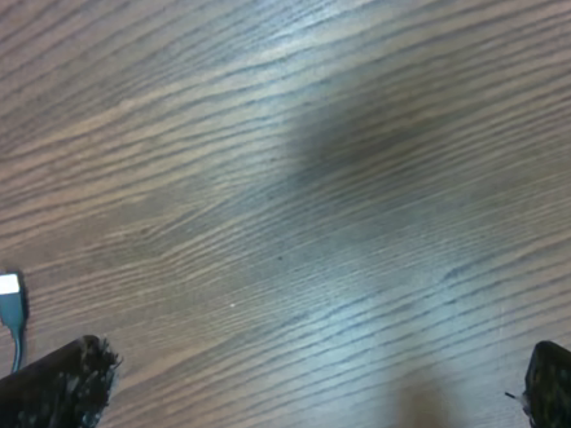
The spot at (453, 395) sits 0.29 m from the camera.
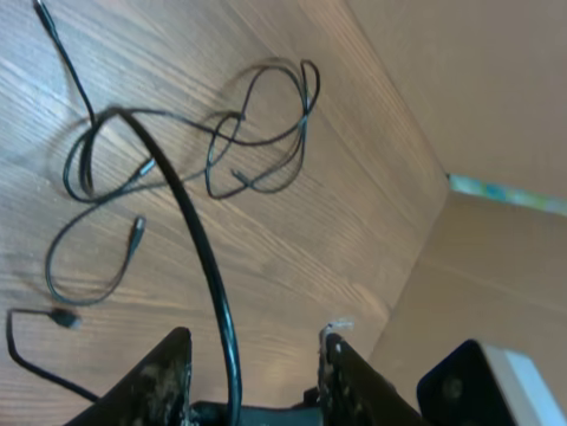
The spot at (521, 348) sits 0.86 m from the camera.
